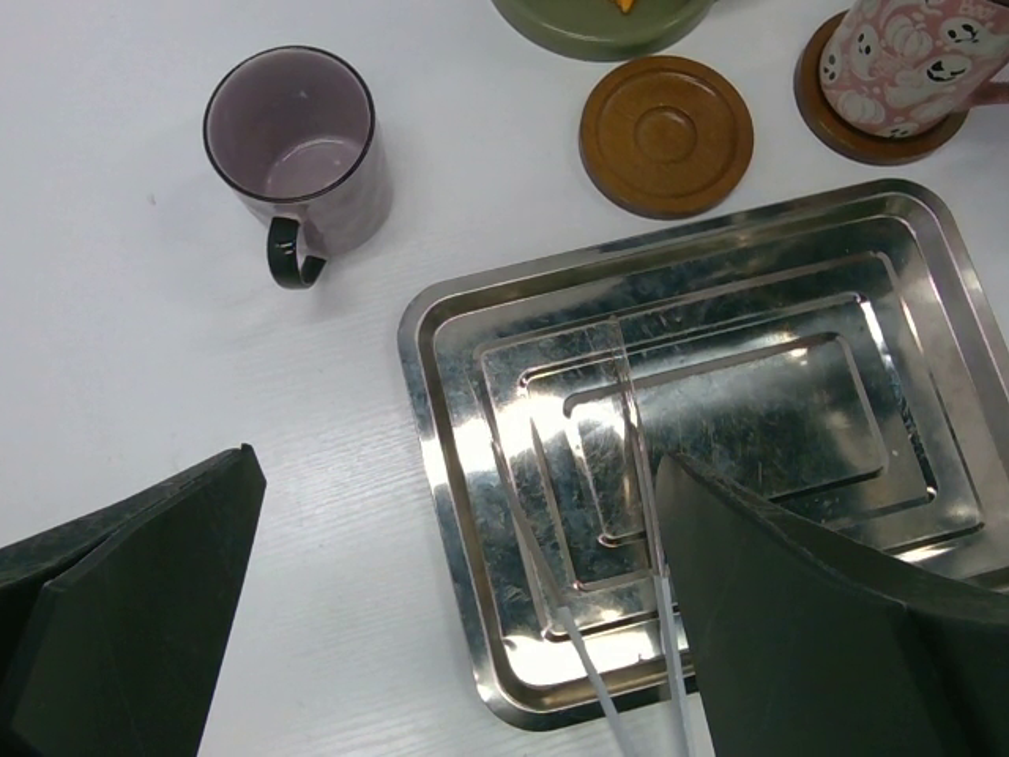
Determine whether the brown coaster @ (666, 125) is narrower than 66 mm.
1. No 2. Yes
1
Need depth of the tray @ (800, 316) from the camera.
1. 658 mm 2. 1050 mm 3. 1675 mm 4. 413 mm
4
